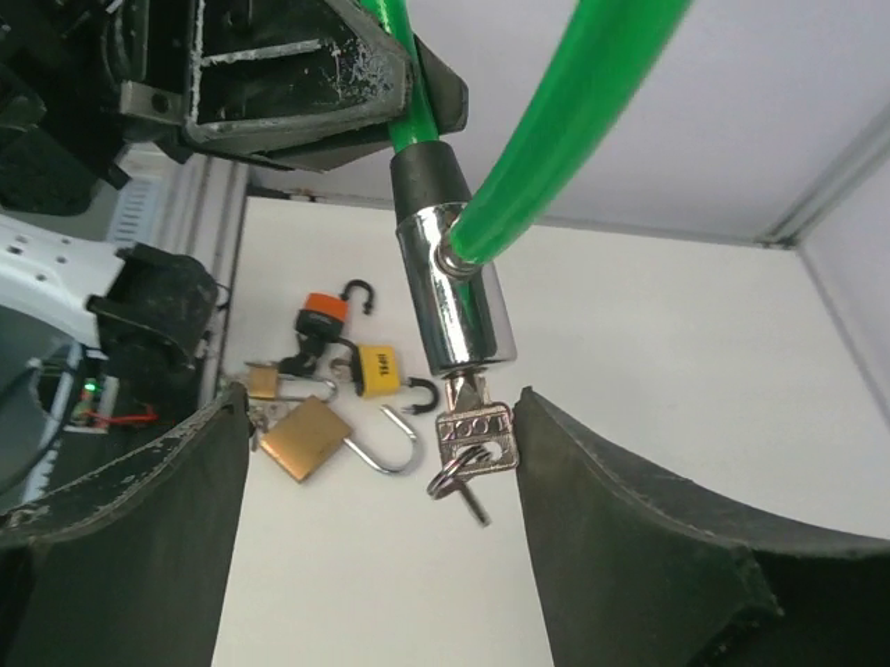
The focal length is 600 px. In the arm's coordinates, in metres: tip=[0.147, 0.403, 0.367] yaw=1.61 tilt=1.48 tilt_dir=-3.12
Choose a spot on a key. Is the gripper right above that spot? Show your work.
Key: pixel (477, 438)
Going straight down, the gripper lands at: (316, 621)
Offset right in the picture ≈ 0.021 m
Offset up in the picture ≈ -0.013 m (measured in the arm's xy plane; from this camera angle, the point appears above the landing spot)
Picture right, in the arm's axes = (cos(yaw), sin(yaw)) = (cos(1.61), sin(1.61)) = (-0.039, 0.999)
Picture up, in the arm's axes = (-sin(yaw), cos(yaw)) = (-0.999, -0.039)
Move = offset right · picture right + offset up · picture up = 0.021 · (-0.039, 0.999) + (-0.013) · (-0.999, -0.039) = (0.012, 0.021) m
Target = tip + move = (0.147, 0.403) + (0.012, 0.021) = (0.159, 0.424) m
Distance to move = √(0.012² + 0.021²) = 0.024 m
Lined up (within 0.02 m)? 0.024 ≥ 0.02, so no
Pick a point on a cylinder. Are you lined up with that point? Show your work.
Cylinder: pixel (455, 306)
Going straight down, the gripper lands at: (316, 621)
Offset right in the picture ≈ 0.013 m
Offset up in the picture ≈ 0.012 m
Picture right, in the arm's axes = (cos(yaw), sin(yaw)) = (cos(1.61), sin(1.61)) = (-0.039, 0.999)
Picture up, in the arm's axes = (-sin(yaw), cos(yaw)) = (-0.999, -0.039)
Move = offset right · picture right + offset up · picture up = 0.013 · (-0.039, 0.999) + 0.012 · (-0.999, -0.039) = (-0.012, 0.013) m
Target = tip + move = (0.147, 0.403) + (-0.012, 0.013) = (0.135, 0.416) m
Distance to move = √((-0.012)² + 0.013²) = 0.018 m
Lined up (within 0.02 m)? 0.018 < 0.02, so yes
